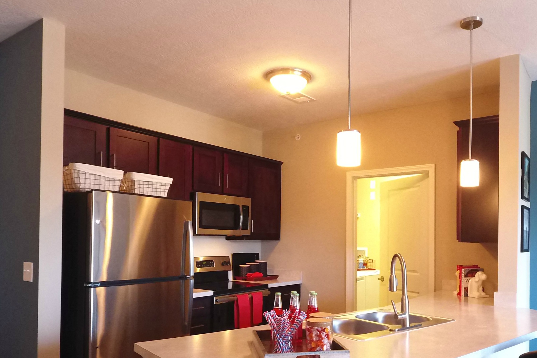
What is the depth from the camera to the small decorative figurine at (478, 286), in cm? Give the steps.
Edge pixels: (478, 271), (478, 298)
Real size parallel to the image plane ≈ 22.0 cm
Size in the image = 298 - 271 = 27 px
Focal length ≈ 430 px
Distance = focal length * real size / size in the image = 430 * 22.0 / 27 = 350.4 cm
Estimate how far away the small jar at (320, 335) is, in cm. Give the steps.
Edge pixels: (319, 317), (319, 350)
Real size parallel to the image plane ≈ 12.9 cm
Size in the image = 350 - 317 = 33 px
Distance = focal length * real size / size in the image = 430 * 12.9 / 33 = 168.1 cm
